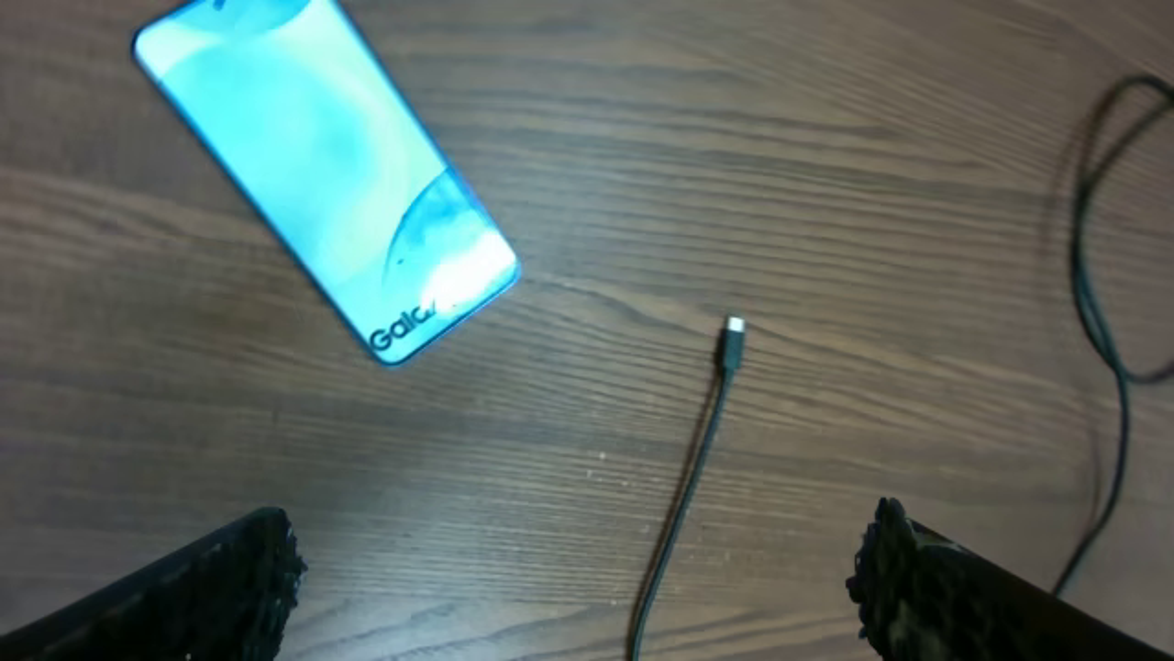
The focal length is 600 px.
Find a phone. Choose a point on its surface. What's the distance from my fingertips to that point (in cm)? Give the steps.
Where the fingertips would meet: at (582, 542), depth ~ 9.5 cm
Phone: at (263, 65), depth ~ 22.9 cm
Ahead = object depth - fingertip depth = 22.9 - 9.5 = 13.4 cm
Right of the fingertips ~ -12.5 cm
Down from the fingertips ~ -13.7 cm
Total distance = sqrt(ahead**2 + right**2 + down**2) = sqrt(13.4**2 + (-12.5)**2 + (-13.7)**2) = 22.9 cm
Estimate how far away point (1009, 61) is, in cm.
36.0
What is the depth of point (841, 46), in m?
0.321
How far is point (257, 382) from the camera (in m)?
0.249
